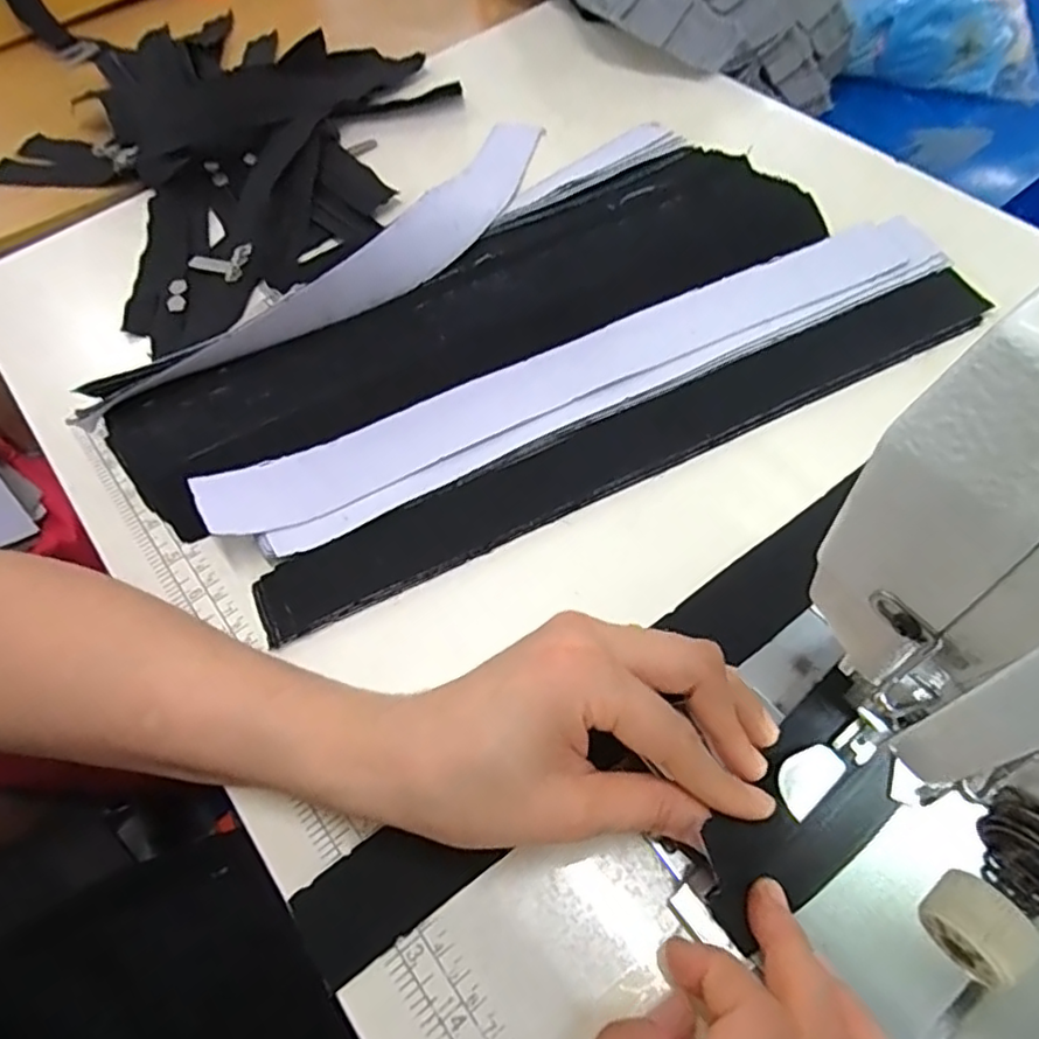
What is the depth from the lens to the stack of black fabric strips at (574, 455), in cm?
35.6
